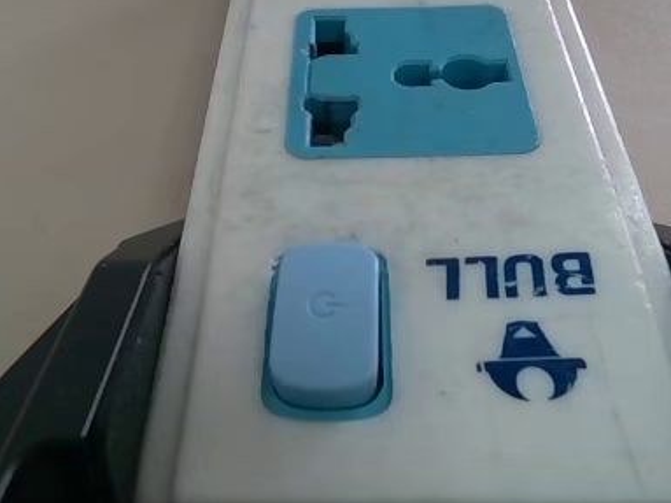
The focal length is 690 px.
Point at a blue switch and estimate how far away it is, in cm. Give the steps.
Pixel: (326, 330)
Opposite edges: (326, 242), (326, 417)
Size in the image = 417 − 242 = 175 px
Actual size ≈ 1.8 cm
Distance from the camera = focal length × actual size ÷ size in the image = 690 × 1.8 ÷ 175 = 7.1 cm
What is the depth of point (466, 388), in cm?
6.6
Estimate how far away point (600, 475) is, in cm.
6.1
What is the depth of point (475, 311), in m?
0.071
